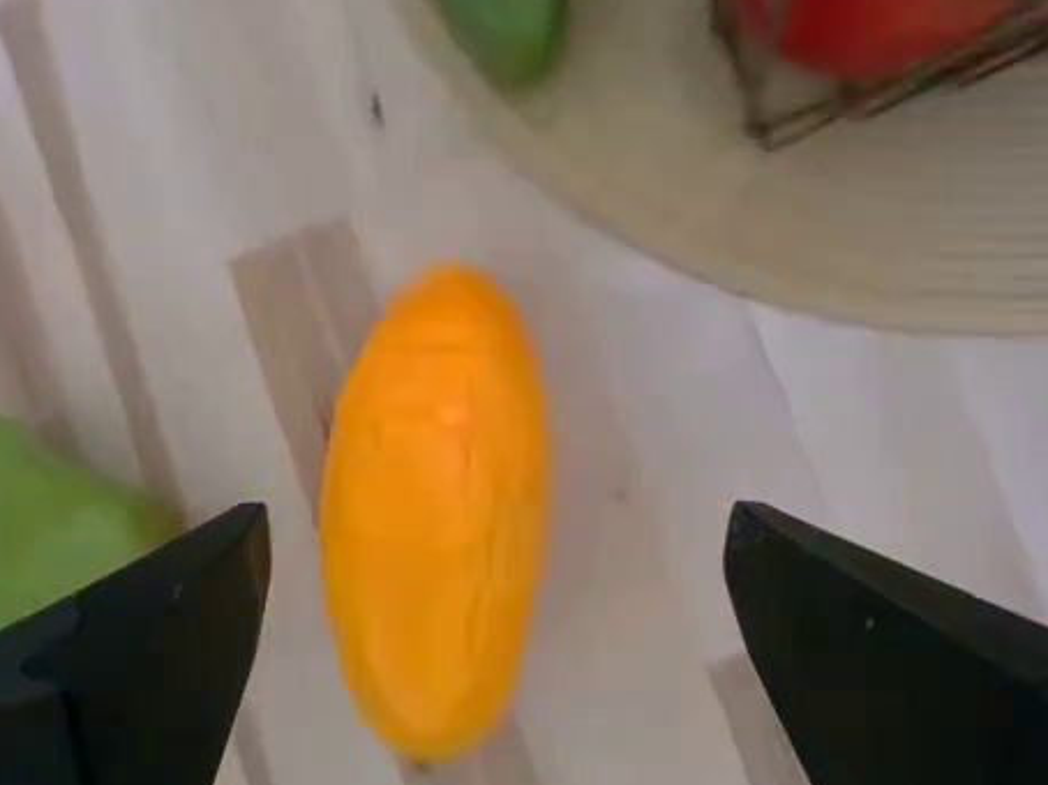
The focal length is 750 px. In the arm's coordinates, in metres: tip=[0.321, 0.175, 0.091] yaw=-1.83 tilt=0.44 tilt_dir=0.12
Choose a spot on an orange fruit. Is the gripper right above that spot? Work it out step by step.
Orange fruit: pixel (435, 502)
Where the gripper would land: (523, 507)
Error right in the picture ≈ -0.018 m
Error up in the picture ≈ 0.001 m
Picture right, in the arm's axes = (cos(yaw), sin(yaw)) = (cos(-1.83), sin(-1.83)) = (-0.256, -0.967)
Picture up, in the arm's axes = (-sin(yaw), cos(yaw)) = (0.967, -0.256)
Move = error right × picture right + error up × picture up = -0.018 × (-0.256, -0.967) + 0.001 × (0.967, -0.256) = (0.006, 0.017) m
New position = tip + move = (0.321, 0.175) + (0.006, 0.017) = (0.327, 0.192) m
Distance to move = √(0.006² + 0.017²) = 0.018 m
Lined up (within 0.02 m)? 0.018 < 0.02, so yes
